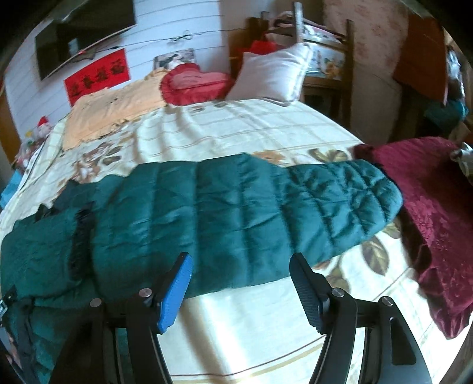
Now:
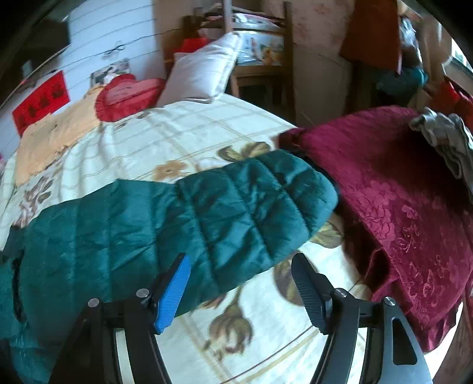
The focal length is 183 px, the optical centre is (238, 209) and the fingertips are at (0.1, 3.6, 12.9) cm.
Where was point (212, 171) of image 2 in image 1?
[315, 165]
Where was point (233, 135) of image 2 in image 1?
[317, 140]
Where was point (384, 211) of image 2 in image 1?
[428, 219]
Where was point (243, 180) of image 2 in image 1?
[342, 177]
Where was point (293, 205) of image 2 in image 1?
[377, 201]
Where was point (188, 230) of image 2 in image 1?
[310, 205]
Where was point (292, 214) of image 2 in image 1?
[376, 206]
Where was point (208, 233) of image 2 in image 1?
[323, 210]
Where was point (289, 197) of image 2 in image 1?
[374, 195]
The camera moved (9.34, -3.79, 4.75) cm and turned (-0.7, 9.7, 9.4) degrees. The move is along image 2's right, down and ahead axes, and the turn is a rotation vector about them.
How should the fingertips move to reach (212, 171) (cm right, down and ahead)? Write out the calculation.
In image 1: (315, 165)
Lens distortion: too large to triangulate
Estimated depth ≈ 21.8 cm
Right of the camera ≈ -3.2 cm
Down from the camera ≈ -4.7 cm
Offset = (right, down, depth) - fingertips = (-3.2, -4.7, 21.8) - (0.1, 3.6, 12.9) = (-3.3, -8.3, 8.9) cm
Is that point where the fingertips would close? no
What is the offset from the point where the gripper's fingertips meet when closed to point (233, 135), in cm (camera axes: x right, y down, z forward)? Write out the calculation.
In image 1: (317, 140)
Lens distortion: too large to triangulate
Estimated depth ≈ 32.8 cm
Right of the camera ≈ -0.9 cm
Down from the camera ≈ -14.2 cm
Offset = (right, down, depth) - fingertips = (-0.9, -14.2, 32.8) - (0.1, 3.6, 12.9) = (-1.0, -17.8, 19.9) cm
Is that point where the fingertips would close? no
